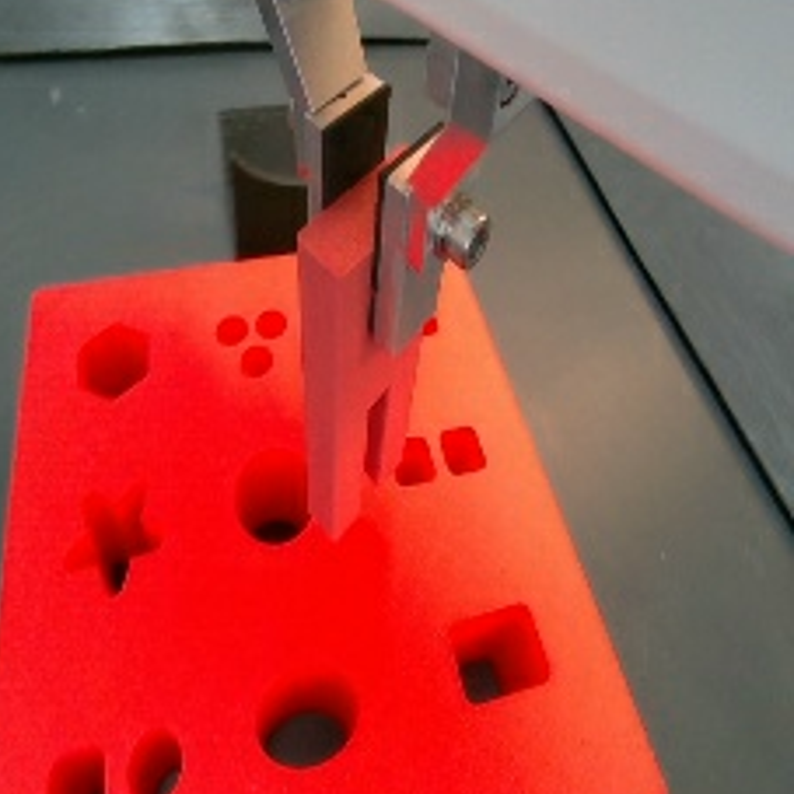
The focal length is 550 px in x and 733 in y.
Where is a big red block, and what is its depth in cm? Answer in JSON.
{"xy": [183, 652], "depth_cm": 20.1}
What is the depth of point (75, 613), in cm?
20.4
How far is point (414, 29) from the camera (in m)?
0.52
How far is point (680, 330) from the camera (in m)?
0.37
